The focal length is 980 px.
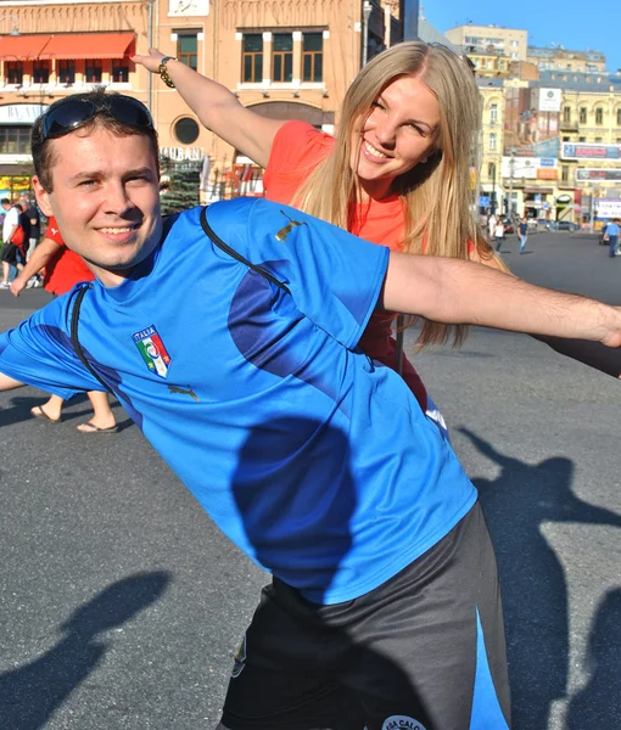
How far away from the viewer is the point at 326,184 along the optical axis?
2.70 meters

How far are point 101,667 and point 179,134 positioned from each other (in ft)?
143

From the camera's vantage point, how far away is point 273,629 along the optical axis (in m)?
2.05

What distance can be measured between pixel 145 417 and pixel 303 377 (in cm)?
42

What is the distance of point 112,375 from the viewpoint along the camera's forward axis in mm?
2084

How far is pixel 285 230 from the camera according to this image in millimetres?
1862

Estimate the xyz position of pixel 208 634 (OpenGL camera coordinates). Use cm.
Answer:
(-38, -101, -367)

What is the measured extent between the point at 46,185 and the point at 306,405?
70 centimetres

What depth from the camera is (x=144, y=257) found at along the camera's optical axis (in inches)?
74.5

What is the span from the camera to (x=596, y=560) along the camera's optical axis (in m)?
4.49

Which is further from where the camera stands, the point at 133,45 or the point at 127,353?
the point at 133,45

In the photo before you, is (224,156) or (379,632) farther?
(224,156)

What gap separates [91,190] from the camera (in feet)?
6.24

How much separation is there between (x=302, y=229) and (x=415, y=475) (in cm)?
52

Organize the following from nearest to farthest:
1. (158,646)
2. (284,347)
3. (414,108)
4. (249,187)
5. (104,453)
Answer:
(284,347)
(414,108)
(158,646)
(104,453)
(249,187)

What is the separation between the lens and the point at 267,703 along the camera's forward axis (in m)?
2.10

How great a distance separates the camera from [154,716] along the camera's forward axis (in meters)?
3.08

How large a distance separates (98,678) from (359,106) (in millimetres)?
2061

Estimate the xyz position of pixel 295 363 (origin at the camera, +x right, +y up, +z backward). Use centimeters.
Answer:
(-3, 0, -184)

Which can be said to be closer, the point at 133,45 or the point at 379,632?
the point at 379,632

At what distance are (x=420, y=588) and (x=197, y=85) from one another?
6.48 feet

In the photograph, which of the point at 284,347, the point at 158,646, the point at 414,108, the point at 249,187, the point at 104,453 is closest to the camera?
the point at 284,347

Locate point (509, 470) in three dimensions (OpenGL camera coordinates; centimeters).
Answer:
(122, -65, -601)
